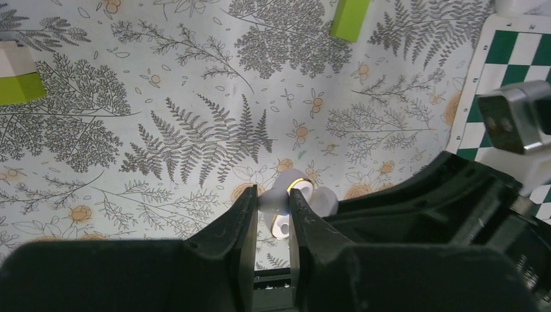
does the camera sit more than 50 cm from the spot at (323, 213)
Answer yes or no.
no
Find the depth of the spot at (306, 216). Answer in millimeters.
Around 101 mm.
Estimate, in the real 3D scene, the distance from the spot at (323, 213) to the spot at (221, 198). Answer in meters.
Somewhere around 0.145 m.
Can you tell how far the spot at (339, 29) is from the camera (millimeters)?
Estimated at 267 mm.
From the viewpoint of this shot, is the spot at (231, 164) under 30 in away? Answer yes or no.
yes
